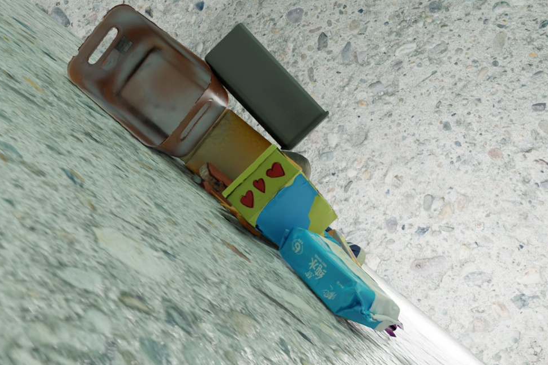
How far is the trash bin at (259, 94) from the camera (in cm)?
97.2
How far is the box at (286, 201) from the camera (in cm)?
89.1
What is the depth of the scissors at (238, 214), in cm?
91.8
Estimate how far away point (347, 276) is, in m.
0.773
